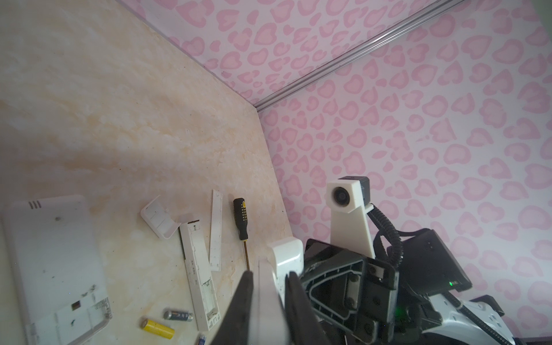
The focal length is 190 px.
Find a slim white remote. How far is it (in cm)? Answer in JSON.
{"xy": [198, 274], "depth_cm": 29.4}
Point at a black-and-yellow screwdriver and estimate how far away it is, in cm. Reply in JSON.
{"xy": [241, 219], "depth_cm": 45.0}
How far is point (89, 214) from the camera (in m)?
0.20
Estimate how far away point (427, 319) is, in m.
0.25
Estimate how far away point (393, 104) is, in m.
0.72
